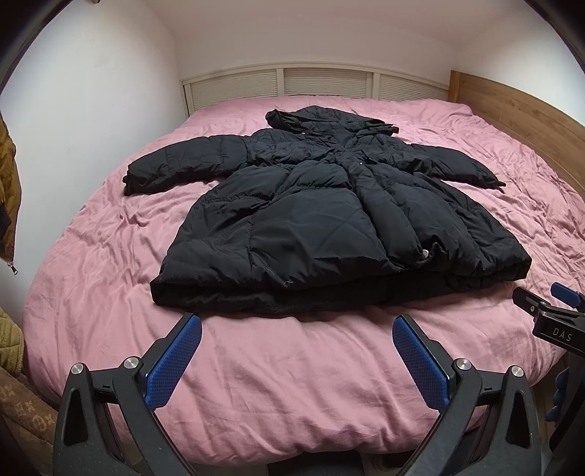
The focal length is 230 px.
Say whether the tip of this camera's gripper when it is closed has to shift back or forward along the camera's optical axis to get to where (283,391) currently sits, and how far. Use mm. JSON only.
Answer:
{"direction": "forward", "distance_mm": 56}

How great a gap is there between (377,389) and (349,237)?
0.169 m

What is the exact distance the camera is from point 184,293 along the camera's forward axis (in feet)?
0.831

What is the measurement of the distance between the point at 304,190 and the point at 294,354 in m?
0.241

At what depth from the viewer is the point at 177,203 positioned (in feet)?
1.401

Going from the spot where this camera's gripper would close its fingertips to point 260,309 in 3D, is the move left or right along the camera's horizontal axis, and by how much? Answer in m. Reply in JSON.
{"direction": "left", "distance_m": 0.041}

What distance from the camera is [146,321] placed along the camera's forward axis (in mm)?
247

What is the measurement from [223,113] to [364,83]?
3.994 feet

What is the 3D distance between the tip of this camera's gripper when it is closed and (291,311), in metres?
0.130

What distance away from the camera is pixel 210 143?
1.823 feet

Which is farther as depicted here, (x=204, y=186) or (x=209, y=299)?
(x=204, y=186)

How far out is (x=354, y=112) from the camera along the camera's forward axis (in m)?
1.021

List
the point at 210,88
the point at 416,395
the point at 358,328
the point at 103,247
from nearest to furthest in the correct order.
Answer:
the point at 416,395, the point at 358,328, the point at 103,247, the point at 210,88

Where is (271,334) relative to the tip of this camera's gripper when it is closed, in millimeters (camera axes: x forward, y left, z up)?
(106, 27, -59)

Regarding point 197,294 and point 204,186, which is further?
point 204,186

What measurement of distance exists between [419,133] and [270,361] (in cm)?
104.1

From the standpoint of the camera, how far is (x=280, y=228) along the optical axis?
281mm

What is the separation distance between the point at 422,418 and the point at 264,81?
2025 millimetres

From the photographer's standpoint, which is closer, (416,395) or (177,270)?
(416,395)

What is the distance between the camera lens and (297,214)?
0.296 meters

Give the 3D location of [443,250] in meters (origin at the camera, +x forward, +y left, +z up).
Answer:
(0.231, -0.178, -0.002)

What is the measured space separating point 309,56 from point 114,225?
177.4 centimetres

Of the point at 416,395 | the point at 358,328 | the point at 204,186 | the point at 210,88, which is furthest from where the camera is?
the point at 210,88

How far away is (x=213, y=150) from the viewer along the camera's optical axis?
532mm

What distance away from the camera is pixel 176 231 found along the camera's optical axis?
0.369 metres

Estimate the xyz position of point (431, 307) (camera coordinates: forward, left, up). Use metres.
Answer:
(0.260, -0.183, -0.079)

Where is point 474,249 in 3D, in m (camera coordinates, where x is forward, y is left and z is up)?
(0.253, -0.259, -0.001)
